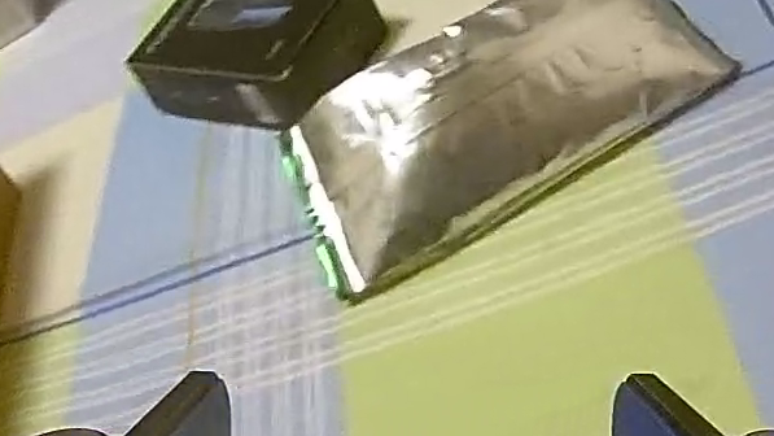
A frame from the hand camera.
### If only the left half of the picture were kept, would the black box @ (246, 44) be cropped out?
No

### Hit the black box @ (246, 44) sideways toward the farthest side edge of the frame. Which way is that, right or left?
Right

